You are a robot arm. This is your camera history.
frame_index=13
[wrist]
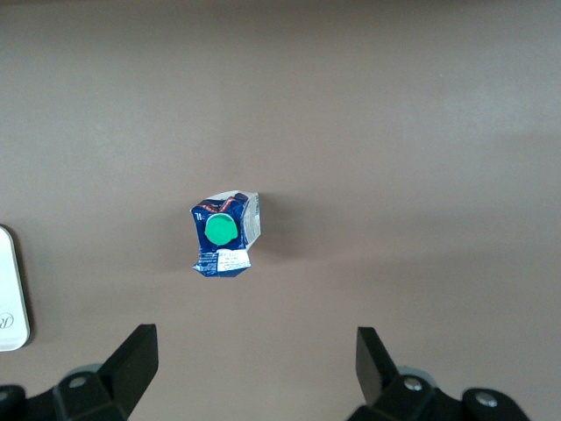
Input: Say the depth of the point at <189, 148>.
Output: I'd estimate 542 mm.
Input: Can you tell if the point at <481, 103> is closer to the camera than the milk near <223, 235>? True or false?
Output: False
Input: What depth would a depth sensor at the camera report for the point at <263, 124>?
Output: The camera is 537 mm from the point at <263, 124>.
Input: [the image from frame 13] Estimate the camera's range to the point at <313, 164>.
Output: 546 mm or so.
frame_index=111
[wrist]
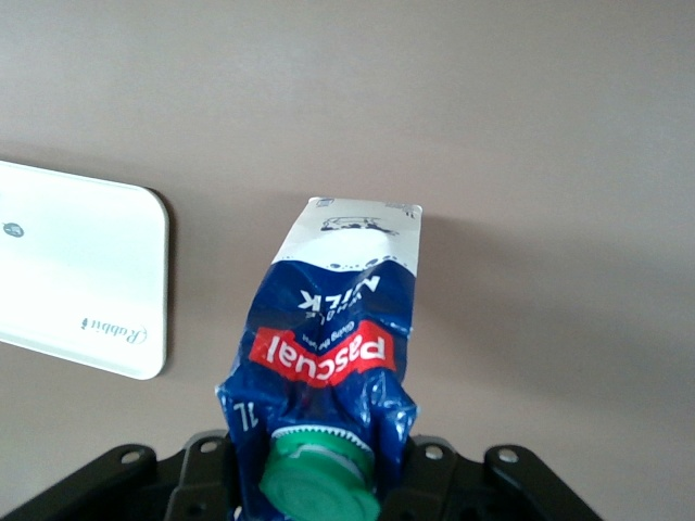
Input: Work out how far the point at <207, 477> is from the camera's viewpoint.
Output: The depth is 102 mm.
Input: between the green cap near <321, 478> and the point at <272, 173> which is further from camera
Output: The farther one is the point at <272, 173>.
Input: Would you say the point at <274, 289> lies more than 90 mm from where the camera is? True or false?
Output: True
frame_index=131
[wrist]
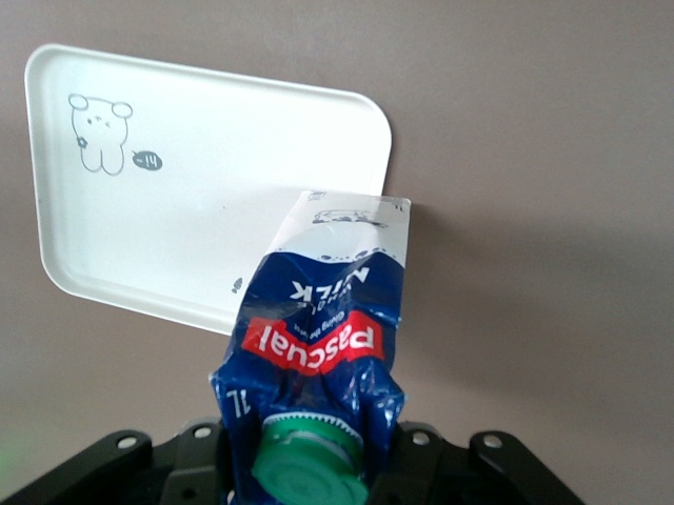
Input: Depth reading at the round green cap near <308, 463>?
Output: The camera is 99 mm from the round green cap near <308, 463>.
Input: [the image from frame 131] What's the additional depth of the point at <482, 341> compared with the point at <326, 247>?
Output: I'd say 176 mm.
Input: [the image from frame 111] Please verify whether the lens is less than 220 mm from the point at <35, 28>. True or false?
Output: False
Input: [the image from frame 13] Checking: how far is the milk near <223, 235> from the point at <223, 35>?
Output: Around 337 mm, point to point.
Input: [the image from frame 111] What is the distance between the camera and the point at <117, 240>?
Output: Looks like 445 mm.
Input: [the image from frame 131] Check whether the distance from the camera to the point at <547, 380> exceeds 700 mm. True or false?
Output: False
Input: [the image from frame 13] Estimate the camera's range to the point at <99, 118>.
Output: Looks like 535 mm.
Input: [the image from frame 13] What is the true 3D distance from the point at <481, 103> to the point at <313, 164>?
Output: Just about 284 mm.
